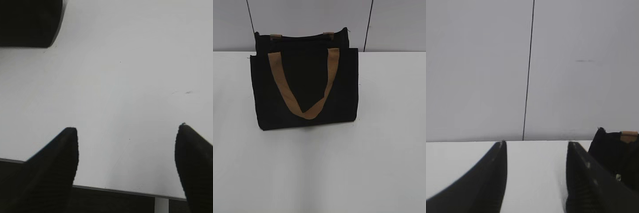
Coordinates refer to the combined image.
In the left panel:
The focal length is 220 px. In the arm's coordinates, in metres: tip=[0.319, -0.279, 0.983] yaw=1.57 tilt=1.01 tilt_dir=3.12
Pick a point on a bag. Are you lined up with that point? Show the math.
Bag: at (25, 22)
Where the gripper would land if lowered straight down: (120, 201)
Gap right in the picture ~ -0.175 m
Gap up in the picture ~ 0.292 m
Picture right, in the arm's axes = (cos(yaw), sin(yaw)) = (cos(1.57), sin(1.57)) = (0.001, 1.000)
Picture up, in the arm's axes = (-sin(yaw), cos(yaw)) = (-1.000, 0.001)
Move = gap right * picture right + gap up * picture up = -0.175 * (0.001, 1.000) + 0.292 * (-1.000, 0.001) = (-0.292, -0.175) m
Target = tip + move = (0.319, -0.279) + (-0.292, -0.175) = (0.027, -0.454) m
Length of the move = sqrt((-0.292)**2 + (-0.175)**2) = 0.340 m
Lined up (within 0.02 m)? 0.340 >= 0.02, so no
